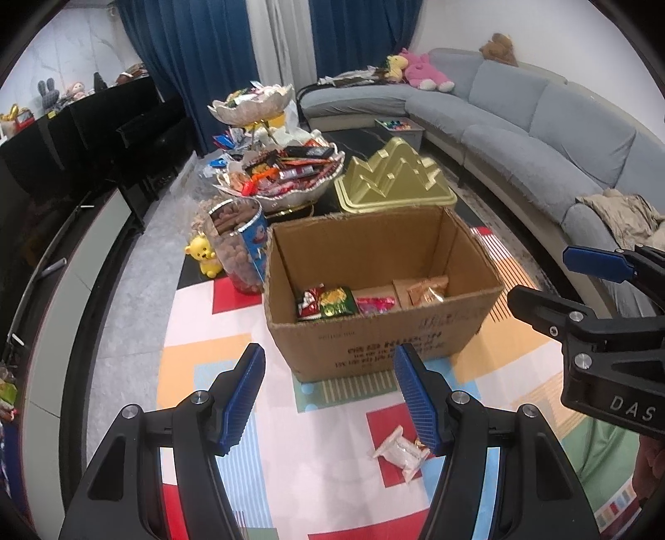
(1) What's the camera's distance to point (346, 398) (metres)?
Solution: 0.305 m
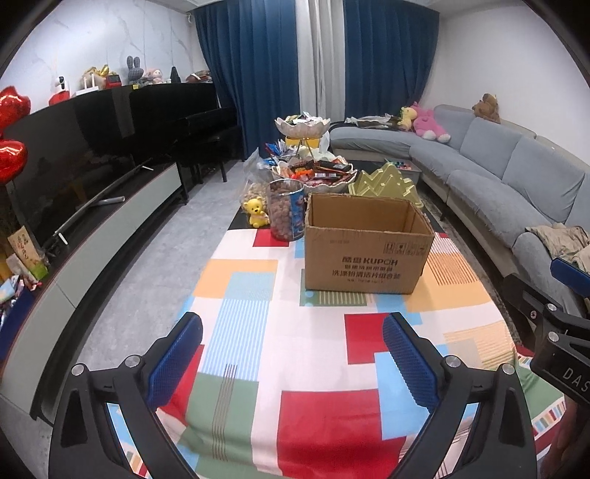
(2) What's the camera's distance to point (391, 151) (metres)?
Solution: 1.779 m
